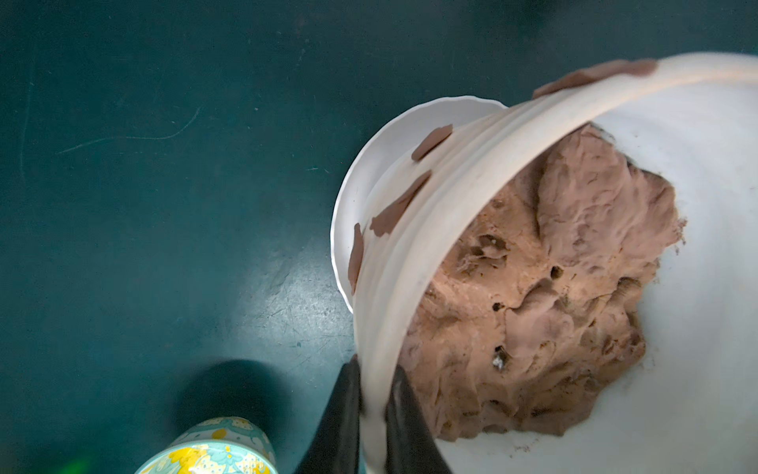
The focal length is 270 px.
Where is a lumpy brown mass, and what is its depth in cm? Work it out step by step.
Location: (525, 333)
Edges: (446, 439), (643, 171)
Apparent span = sqrt((643 - 446)^2 + (439 - 171)^2) = 333 px
Actual span: about 15.7 cm
Distance = focal length * actual span / apparent span = 270 * 15.7 / 333 = 12.7 cm
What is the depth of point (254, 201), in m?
0.221
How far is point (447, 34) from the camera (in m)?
0.213
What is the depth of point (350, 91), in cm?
21.3
